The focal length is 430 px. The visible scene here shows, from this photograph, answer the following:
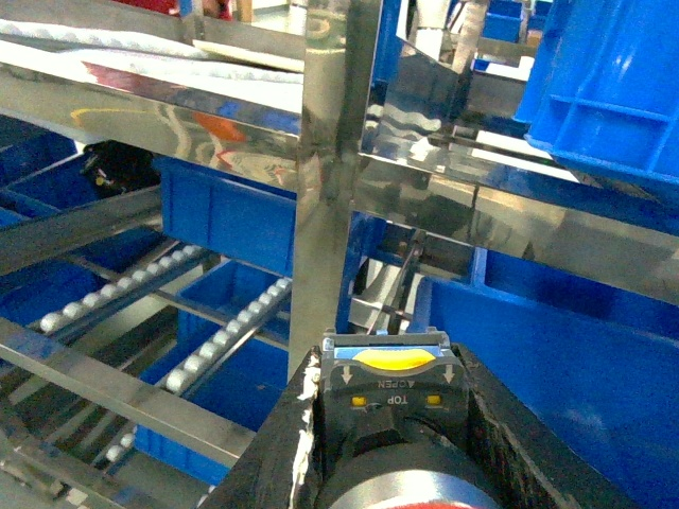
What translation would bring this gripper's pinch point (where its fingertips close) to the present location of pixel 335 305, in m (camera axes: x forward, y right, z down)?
(0.206, -0.019, 0.009)

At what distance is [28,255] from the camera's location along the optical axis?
2.585 feet

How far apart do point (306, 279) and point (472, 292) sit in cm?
34.5

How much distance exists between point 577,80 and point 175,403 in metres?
0.55

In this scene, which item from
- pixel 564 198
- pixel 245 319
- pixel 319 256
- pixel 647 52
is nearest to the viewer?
pixel 647 52

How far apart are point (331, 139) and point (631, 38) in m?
0.14

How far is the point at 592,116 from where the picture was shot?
188 mm

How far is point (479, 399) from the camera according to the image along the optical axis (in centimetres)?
7.6

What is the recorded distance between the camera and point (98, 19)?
85.1 centimetres

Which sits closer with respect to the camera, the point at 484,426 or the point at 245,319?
the point at 484,426

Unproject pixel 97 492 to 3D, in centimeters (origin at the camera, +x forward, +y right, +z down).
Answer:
(81.4, -48.9, 44.7)

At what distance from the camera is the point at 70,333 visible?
0.65 metres

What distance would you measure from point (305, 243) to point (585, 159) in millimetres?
169

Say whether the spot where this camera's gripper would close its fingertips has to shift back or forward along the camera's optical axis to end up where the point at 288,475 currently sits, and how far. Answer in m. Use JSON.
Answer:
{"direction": "back", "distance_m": 0.038}

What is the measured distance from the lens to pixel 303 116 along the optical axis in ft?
0.78

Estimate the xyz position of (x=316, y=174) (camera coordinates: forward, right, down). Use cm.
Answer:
(25.4, -2.0, -5.2)

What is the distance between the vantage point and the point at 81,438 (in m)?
1.06

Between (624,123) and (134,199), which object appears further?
(134,199)

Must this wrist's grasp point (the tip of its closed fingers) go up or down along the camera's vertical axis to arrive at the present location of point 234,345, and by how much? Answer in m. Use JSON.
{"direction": "down", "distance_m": 0.113}

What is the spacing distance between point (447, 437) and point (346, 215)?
19.3cm

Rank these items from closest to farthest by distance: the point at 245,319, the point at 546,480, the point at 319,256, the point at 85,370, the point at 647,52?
the point at 546,480 < the point at 647,52 < the point at 319,256 < the point at 85,370 < the point at 245,319

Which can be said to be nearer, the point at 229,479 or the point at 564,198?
the point at 229,479

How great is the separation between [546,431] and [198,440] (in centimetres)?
52.4

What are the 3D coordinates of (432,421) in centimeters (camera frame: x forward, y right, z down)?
(8.1, 1.6, 3.0)

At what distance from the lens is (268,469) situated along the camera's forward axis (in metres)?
0.06

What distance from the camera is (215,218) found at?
884mm

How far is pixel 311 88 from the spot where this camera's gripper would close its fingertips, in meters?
0.17
